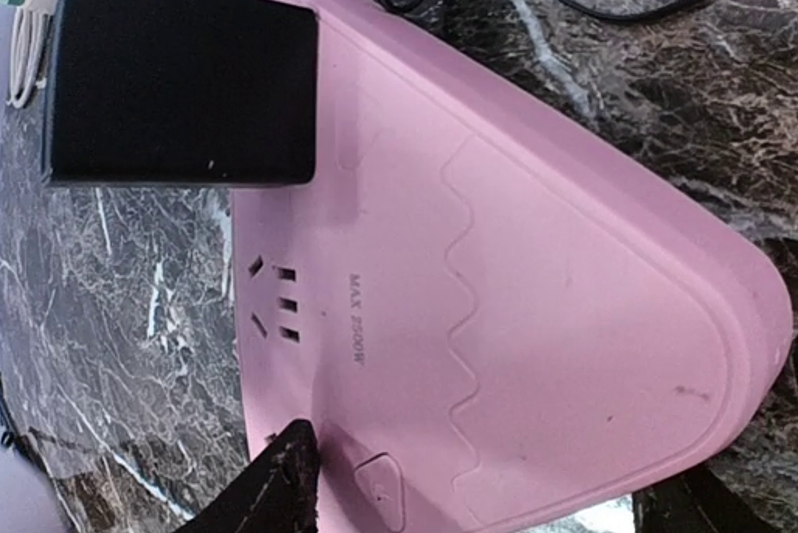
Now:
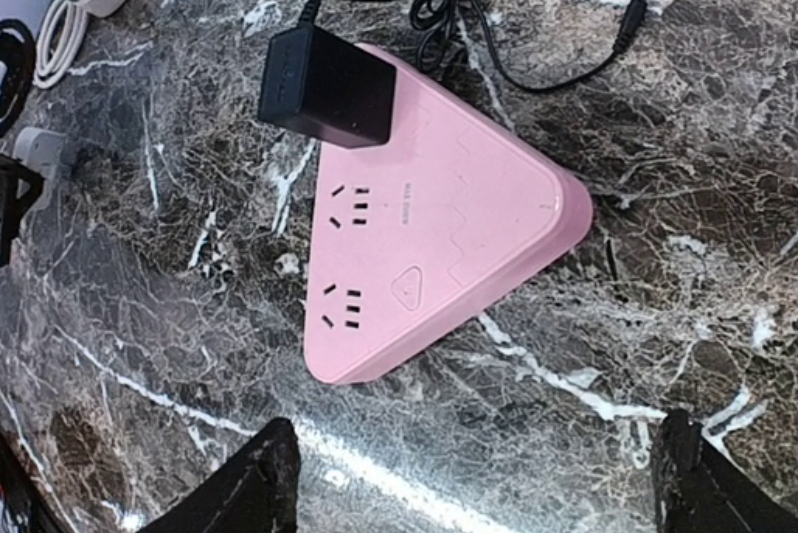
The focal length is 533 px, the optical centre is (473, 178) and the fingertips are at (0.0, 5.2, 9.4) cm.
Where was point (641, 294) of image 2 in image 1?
out of view
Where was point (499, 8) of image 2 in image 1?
out of view
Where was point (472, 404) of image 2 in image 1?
out of view
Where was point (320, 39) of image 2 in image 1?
out of view
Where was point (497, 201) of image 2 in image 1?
[550, 359]
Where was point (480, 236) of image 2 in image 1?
[515, 433]
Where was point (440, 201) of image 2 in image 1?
[419, 326]
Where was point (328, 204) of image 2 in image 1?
[246, 288]
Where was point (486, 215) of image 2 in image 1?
[524, 388]
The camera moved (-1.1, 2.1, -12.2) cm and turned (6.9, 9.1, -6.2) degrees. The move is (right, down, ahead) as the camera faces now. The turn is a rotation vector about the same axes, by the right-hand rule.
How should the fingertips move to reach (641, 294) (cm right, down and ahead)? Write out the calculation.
Same point in image 1: out of view, so can't triangulate
Estimated depth ≈ 20.2 cm
Right of the camera ≈ 6.7 cm
Down from the camera ≈ 4.6 cm
From the fingertips = (right, down, depth) - fingertips = (6.7, 4.6, 20.2) - (0.0, 5.2, 9.4) = (6.7, -0.6, 10.8) cm
Between the fingers? no
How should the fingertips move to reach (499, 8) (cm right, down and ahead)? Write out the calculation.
Same point in image 1: out of view, so can't triangulate
Estimated depth ≈ 25.0 cm
Right of the camera ≈ 1.3 cm
Down from the camera ≈ -8.2 cm
From the fingertips = (right, down, depth) - fingertips = (1.3, -8.2, 25.0) - (0.0, 5.2, 9.4) = (1.3, -13.4, 15.6) cm
Between the fingers? no
